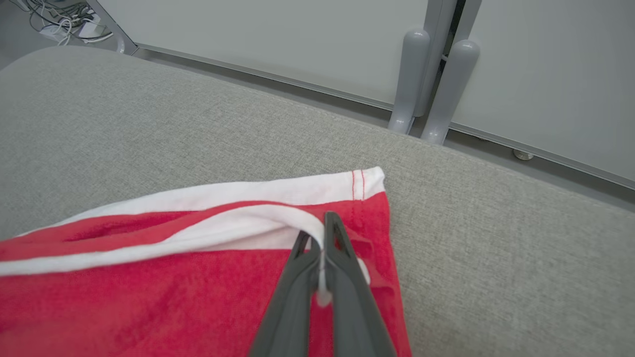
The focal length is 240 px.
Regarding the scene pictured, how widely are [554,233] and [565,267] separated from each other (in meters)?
0.017

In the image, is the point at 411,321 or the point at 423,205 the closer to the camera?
the point at 411,321

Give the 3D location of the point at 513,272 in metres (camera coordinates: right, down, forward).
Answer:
(0.091, 0.034, 0.109)

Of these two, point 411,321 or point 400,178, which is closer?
point 411,321

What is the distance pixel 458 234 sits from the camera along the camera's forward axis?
0.404ft

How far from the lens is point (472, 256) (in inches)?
4.57

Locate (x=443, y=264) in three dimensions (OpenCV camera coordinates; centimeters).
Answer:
(6.1, 3.2, 11.6)

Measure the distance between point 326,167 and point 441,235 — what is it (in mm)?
75

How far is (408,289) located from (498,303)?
3.8cm

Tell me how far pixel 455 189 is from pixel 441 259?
1.68 inches

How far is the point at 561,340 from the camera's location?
94 millimetres

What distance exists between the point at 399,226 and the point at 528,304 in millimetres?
63

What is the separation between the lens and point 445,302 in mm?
108

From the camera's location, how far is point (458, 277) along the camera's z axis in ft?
0.368

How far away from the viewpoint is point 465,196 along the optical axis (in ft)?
0.436

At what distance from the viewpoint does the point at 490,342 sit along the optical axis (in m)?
0.098

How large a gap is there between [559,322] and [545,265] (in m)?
0.024

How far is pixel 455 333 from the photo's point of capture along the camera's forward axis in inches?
4.00

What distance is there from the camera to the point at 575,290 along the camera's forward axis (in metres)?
0.101

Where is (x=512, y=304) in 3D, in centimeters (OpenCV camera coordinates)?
(8.6, 4.6, 10.3)
